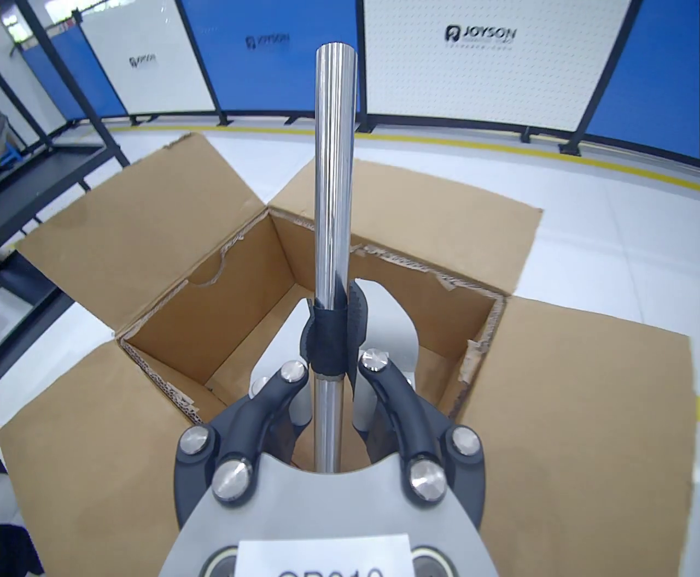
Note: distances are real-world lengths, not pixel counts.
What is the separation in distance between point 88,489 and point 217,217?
27.9 cm

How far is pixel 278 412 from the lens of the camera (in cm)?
7.8

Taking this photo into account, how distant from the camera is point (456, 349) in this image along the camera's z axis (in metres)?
0.330

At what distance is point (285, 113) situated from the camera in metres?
2.249

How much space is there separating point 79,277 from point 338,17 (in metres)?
2.263

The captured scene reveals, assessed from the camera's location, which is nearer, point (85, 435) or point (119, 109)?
point (85, 435)

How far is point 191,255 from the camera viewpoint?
31.3 cm

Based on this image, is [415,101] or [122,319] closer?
[122,319]

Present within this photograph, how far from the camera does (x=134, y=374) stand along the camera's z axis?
0.760ft

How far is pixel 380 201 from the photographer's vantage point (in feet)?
1.037

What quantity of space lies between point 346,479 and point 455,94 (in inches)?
92.36

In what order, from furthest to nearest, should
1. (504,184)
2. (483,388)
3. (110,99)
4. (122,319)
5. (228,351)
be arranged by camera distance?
(110,99) → (504,184) → (228,351) → (122,319) → (483,388)

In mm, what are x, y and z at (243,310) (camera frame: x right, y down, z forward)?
(-140, 24, 394)

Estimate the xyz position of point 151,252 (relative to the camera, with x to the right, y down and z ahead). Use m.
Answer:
(-0.210, -0.049, 0.295)

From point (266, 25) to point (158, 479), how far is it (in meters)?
2.627

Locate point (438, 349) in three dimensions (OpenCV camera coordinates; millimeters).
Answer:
(135, 75, 357)

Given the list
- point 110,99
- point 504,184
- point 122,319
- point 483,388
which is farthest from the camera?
point 110,99

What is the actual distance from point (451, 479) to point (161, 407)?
0.227 meters

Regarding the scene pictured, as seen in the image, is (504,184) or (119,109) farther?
(119,109)

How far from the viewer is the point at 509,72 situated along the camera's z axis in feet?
4.936

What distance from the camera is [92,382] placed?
8.99 inches

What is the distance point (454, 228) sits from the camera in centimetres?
28.0

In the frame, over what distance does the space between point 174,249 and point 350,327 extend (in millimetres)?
283
